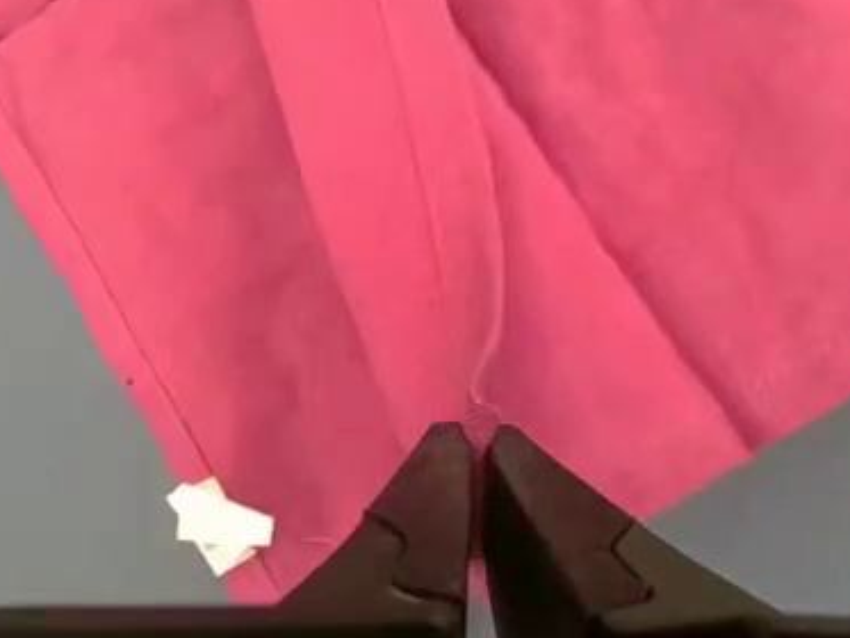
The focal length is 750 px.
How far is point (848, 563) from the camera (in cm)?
19.3
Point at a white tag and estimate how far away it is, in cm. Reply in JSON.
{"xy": [222, 520], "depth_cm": 21.3}
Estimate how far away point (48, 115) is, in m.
0.229
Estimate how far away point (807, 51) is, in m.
0.185
